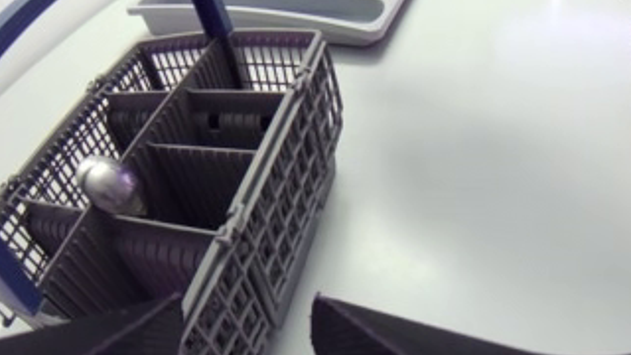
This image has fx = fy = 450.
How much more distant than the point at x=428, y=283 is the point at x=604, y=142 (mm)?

64

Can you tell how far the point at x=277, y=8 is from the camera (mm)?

562

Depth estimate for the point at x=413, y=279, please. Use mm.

279

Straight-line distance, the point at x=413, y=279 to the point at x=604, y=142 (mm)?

227

